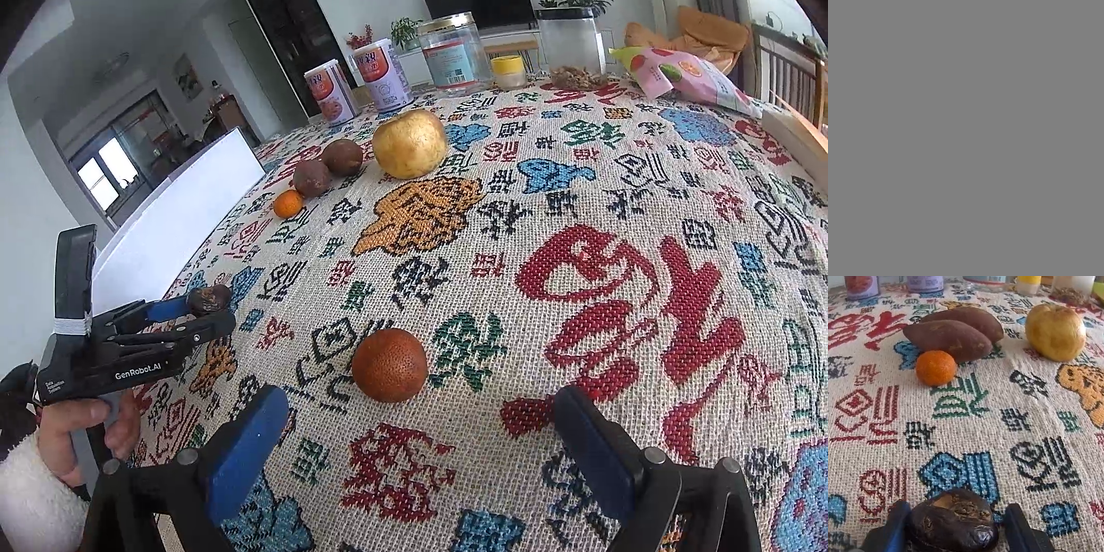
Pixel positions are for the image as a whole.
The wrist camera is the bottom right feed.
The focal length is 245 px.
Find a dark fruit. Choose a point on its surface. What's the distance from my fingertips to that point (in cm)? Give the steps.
Where the fingertips would meet: pixel (955, 510), depth ≈ 13.1 cm
Dark fruit: pixel (953, 527), depth ≈ 9.7 cm
Ahead = object depth - fingertip depth = 9.7 - 13.1 = -3.4 cm
Right of the fingertips ≈ -0.1 cm
Down from the fingertips ≈ -0.1 cm
Straight-line distance = √(ahead² + right² + down²) = √((-3.4)² + (-0.1)² + (-0.1)²) = 3.4 cm
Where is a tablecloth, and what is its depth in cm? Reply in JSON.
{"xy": [999, 430], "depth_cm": 16.3}
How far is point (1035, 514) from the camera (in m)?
0.127
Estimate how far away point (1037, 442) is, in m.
0.157
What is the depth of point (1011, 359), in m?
0.215
